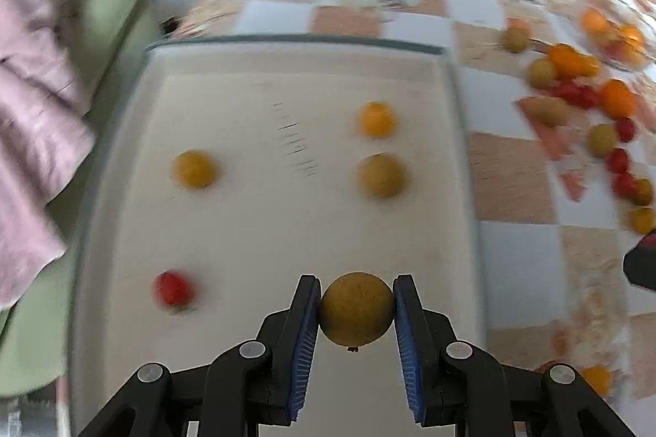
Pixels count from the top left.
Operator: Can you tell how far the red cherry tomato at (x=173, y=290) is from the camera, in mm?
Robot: About 150mm.
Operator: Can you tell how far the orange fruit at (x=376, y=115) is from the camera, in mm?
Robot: About 199mm.
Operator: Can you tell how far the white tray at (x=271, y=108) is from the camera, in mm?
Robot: About 217mm.
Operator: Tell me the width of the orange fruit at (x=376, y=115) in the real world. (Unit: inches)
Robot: About 0.9in.
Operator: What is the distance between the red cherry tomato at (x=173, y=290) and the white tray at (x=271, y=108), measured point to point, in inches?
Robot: About 5.1in.
